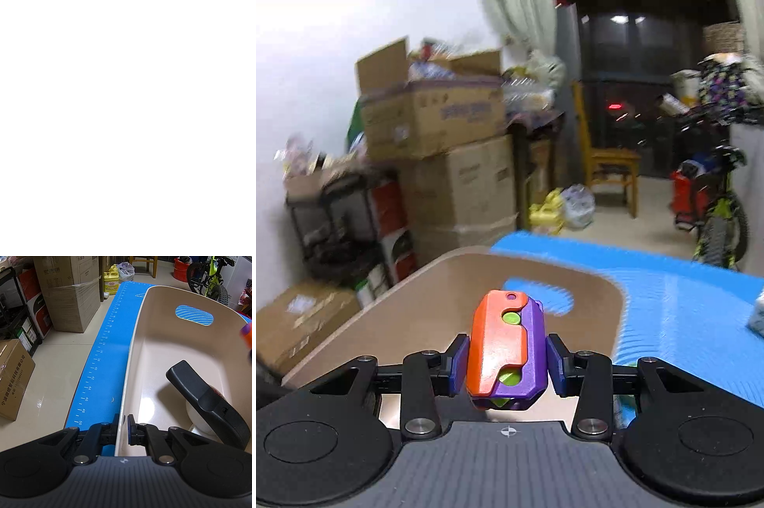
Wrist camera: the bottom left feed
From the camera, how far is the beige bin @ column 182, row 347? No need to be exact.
Somewhere near 29 centimeters.
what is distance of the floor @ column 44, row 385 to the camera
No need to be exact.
74 centimeters, roughly.
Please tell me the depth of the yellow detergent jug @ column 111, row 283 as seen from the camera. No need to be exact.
112 centimeters.
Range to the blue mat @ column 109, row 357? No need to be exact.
Its depth is about 27 centimeters.
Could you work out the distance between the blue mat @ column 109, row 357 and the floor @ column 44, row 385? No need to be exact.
roughly 65 centimeters
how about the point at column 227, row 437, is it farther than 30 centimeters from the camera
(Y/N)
N
